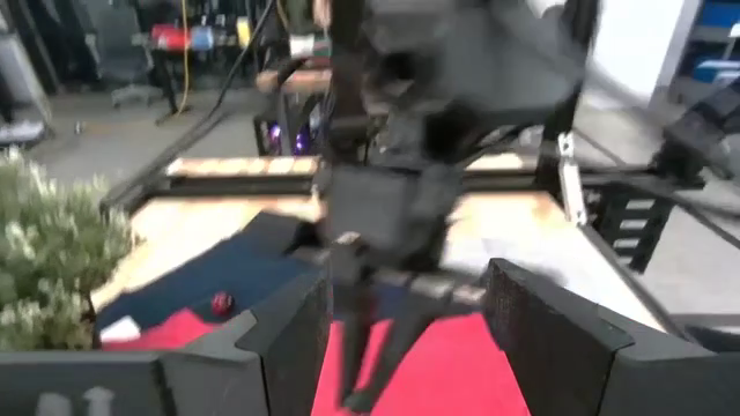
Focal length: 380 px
the surface at <627, 186> depth: 27 in
the surface at <563, 325> depth: 3 in
the surface at <86, 130> depth: 144 in
the surface at <652, 343> depth: 2 in
